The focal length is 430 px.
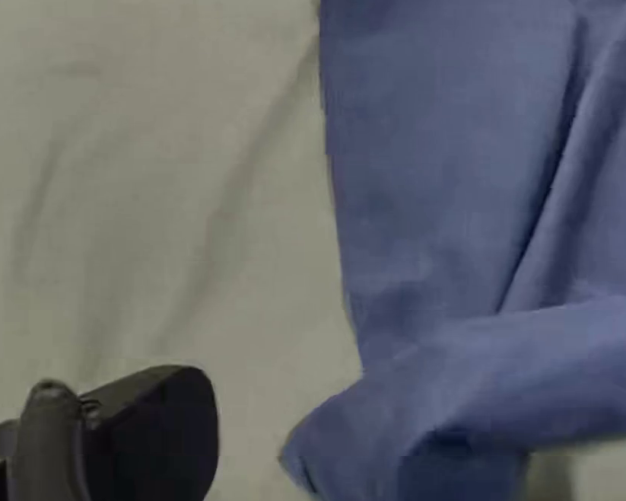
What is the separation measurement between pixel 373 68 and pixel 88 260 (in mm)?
180

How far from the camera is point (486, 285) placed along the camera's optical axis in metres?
0.15

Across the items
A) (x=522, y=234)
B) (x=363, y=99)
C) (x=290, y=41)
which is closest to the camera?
(x=522, y=234)

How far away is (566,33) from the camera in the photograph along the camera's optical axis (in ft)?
0.66

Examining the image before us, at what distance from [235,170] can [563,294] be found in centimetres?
15.6

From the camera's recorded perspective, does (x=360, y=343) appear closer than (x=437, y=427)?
No

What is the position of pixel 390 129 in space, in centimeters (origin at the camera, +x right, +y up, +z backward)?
(3.5, 5.7, -19.5)

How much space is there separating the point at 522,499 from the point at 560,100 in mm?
182

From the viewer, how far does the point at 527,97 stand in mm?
185

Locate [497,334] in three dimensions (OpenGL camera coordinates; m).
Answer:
(0.063, -0.031, -0.141)

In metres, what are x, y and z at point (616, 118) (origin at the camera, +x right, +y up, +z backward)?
(0.149, 0.062, -0.169)

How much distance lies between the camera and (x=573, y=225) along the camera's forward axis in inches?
6.06

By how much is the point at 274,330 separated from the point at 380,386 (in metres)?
0.05

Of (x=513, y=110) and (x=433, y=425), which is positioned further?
(x=513, y=110)

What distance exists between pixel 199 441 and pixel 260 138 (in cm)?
15.5

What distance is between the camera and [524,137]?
0.17 m

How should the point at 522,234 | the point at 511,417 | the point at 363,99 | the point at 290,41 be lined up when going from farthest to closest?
1. the point at 290,41
2. the point at 363,99
3. the point at 522,234
4. the point at 511,417

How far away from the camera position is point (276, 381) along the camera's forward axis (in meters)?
0.16

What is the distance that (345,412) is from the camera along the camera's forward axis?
0.483 feet

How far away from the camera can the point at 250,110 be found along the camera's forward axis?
0.739 ft

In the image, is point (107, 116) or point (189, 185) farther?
point (107, 116)

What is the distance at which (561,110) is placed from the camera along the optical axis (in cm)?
17.8

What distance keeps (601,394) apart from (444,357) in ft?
0.18
